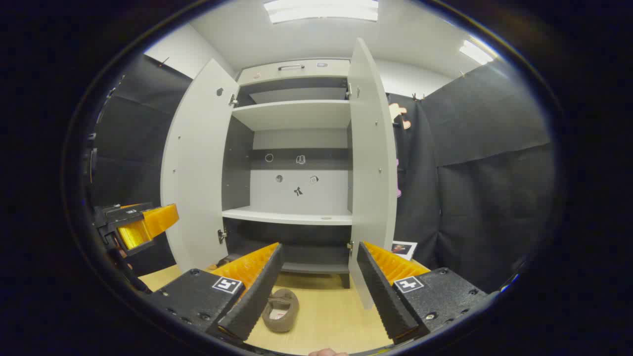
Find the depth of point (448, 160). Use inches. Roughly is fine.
~32 inches
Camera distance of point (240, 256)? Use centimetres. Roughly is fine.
~49 centimetres
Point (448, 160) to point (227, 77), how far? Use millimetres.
~1363 millimetres
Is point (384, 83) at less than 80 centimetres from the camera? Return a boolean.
false
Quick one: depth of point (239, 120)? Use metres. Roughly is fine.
~0.60 metres
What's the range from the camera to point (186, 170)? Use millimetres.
~323 millimetres
